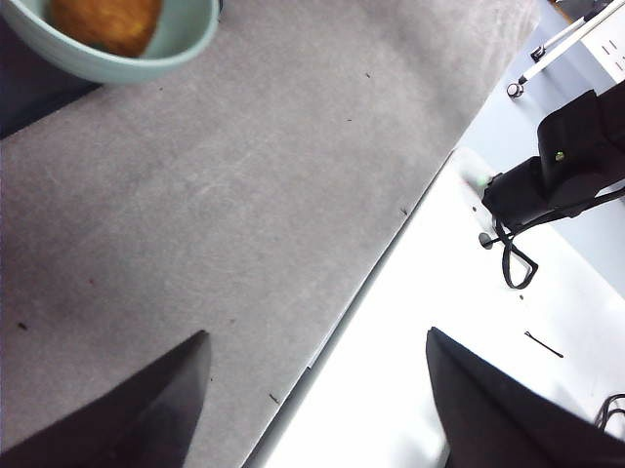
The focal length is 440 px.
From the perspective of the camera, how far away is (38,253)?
0.877 feet

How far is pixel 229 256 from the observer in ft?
1.075

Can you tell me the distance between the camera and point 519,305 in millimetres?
469

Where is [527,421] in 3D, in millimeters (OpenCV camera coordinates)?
(35, 32, 76)

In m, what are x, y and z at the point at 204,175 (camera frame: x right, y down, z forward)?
(-0.089, -0.045, 0.341)

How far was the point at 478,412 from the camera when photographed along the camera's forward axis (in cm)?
8.9

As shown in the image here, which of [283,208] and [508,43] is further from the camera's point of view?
[508,43]

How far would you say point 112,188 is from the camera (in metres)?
0.303

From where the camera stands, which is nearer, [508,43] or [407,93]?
[407,93]

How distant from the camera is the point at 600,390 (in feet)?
1.597

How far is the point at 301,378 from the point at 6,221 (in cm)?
21.5

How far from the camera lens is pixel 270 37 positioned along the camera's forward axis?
1.418ft

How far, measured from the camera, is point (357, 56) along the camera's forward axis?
0.488 m

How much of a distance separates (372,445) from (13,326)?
9.80 inches

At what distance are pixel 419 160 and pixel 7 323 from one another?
38.4 centimetres

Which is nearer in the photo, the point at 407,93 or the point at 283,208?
the point at 283,208

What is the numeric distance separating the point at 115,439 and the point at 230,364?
23.3cm
